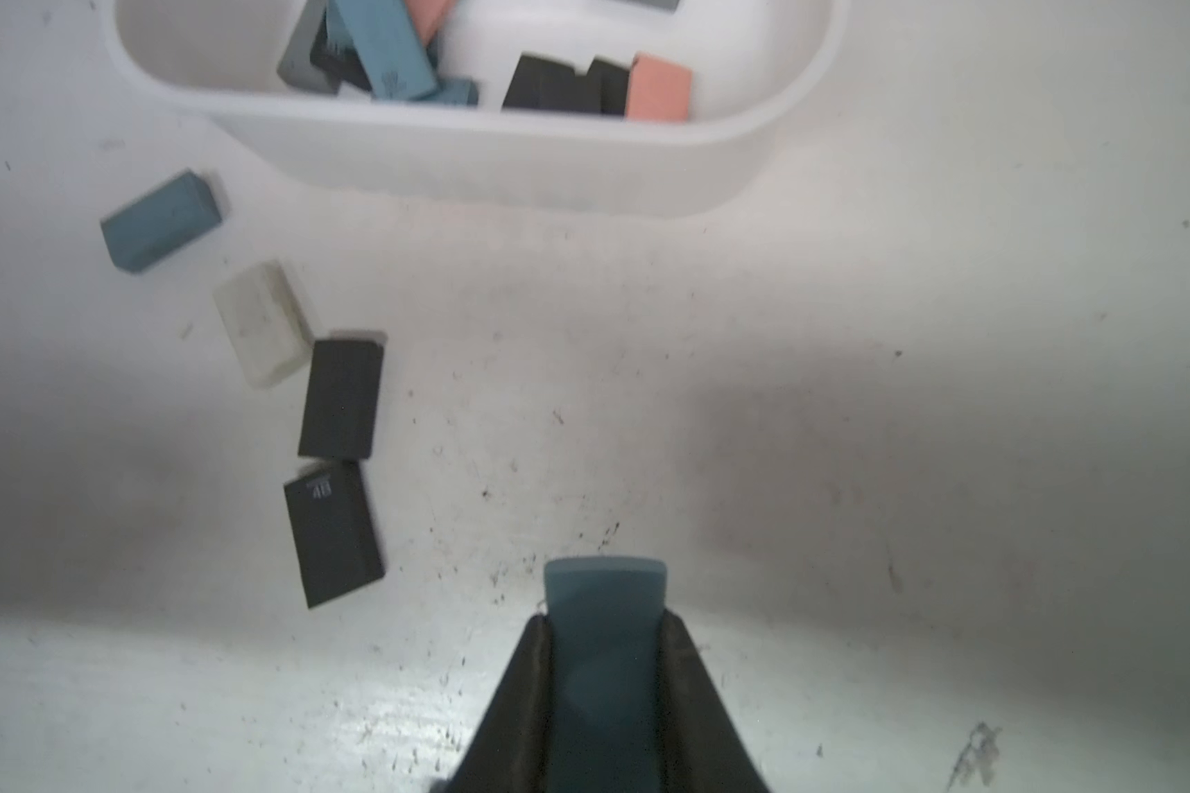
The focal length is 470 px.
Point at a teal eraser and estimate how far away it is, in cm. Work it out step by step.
Pixel: (161, 220)
Opposite edges: (144, 194), (177, 250)
Apparent size = sqrt((177 - 144)^2 + (250 - 194)^2) = 65 px
Real size: about 2.7 cm
Depth = focal length * real size / apparent size = 470 * 2.7 / 65 = 19.5 cm
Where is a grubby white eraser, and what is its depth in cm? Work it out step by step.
Pixel: (263, 321)
Opposite edges: (242, 271), (287, 377)
Apparent size = sqrt((287 - 242)^2 + (377 - 271)^2) = 115 px
Real size: about 4.8 cm
Depth = focal length * real size / apparent size = 470 * 4.8 / 115 = 19.6 cm
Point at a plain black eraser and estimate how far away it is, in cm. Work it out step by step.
Pixel: (342, 398)
Opposite edges: (334, 459), (350, 333)
Apparent size = sqrt((350 - 334)^2 + (459 - 333)^2) = 127 px
Real size: about 4.7 cm
Depth = focal length * real size / apparent size = 470 * 4.7 / 127 = 17.4 cm
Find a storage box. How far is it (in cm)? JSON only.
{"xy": [479, 159], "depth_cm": 16.2}
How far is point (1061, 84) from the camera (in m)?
0.20
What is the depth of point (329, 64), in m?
0.21
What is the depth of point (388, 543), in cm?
18.0
